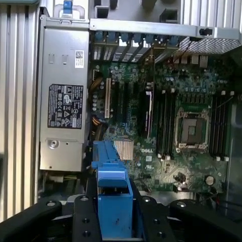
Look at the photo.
<question>gripper aperture needed for the power supply at pixel [63, 106]?
a: 0.067 meters b: 0.016 meters c: 0.137 meters d: 0.033 meters</question>
<answer>a</answer>
<question>How far is the power supply at pixel [63, 106] away from the motherboard at pixel [176, 121]?
a: 0.279 meters b: 0.433 meters</question>
<answer>a</answer>
<question>How do the motherboard at pixel [176, 121] and the power supply at pixel [63, 106] compare, which is closer to the camera?
a: the motherboard b: the power supply</question>
<answer>b</answer>
<question>What does the power supply at pixel [63, 106] measure lengthwise?
a: 0.537 meters b: 0.341 meters c: 0.216 meters</question>
<answer>c</answer>
